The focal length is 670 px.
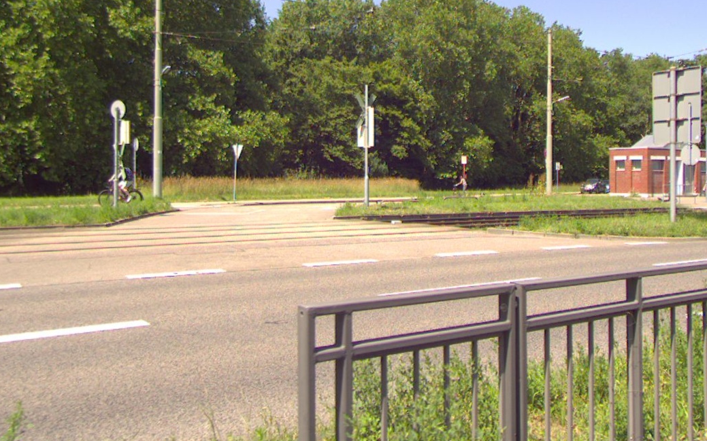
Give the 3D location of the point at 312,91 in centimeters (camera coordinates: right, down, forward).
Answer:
(-362, -1110, 5916)

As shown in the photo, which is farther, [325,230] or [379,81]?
[379,81]

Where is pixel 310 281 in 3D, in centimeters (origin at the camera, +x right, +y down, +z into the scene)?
(-59, 81, 934)

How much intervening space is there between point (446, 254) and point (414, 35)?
54.8m

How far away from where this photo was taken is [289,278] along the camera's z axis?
9438mm

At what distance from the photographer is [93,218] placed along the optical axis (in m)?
18.2

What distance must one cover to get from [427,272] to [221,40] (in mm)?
41868

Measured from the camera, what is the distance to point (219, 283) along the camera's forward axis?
9030mm

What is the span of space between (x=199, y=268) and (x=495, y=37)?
74308 mm

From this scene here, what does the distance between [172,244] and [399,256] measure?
4.31 metres

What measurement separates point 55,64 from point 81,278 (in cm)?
2967

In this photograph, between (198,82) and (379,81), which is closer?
(198,82)

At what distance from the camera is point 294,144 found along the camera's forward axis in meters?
61.5

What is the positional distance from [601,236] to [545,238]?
186 cm

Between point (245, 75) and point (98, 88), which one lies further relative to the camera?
point (245, 75)

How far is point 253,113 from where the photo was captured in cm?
4568

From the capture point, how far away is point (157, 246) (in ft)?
41.3

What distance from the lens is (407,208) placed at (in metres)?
24.3

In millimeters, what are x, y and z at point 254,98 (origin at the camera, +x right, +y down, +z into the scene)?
(-7513, -8844, 50102)

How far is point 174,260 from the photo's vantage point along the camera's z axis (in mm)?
10972

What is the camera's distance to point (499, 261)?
11.5 metres

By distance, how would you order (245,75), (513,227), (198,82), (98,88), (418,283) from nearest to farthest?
(418,283) < (513,227) < (98,88) < (198,82) < (245,75)

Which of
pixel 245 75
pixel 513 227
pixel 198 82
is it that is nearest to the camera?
pixel 513 227
